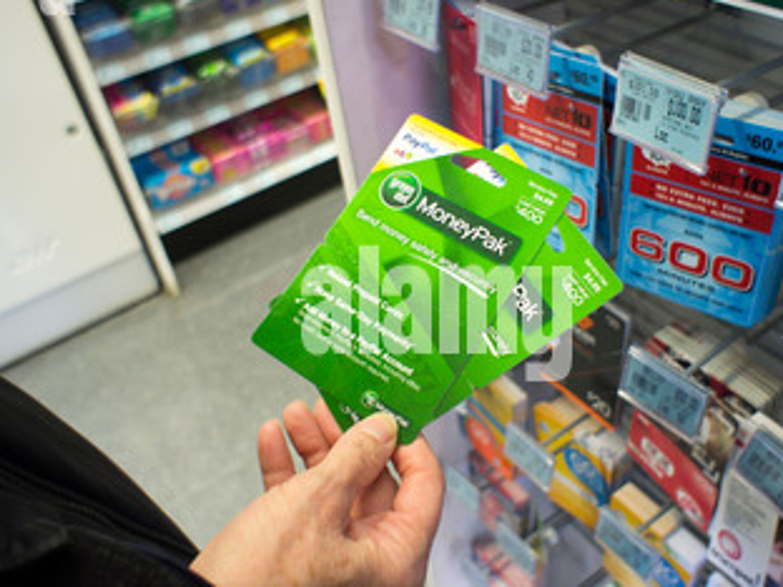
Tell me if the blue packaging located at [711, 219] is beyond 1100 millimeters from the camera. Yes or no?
no
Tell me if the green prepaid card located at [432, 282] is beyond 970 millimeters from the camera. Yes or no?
no
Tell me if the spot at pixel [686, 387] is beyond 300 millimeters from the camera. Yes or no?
yes
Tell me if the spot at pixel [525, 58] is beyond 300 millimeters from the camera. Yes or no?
yes
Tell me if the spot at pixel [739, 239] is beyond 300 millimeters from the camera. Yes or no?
yes
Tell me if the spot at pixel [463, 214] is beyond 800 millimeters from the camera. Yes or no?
no
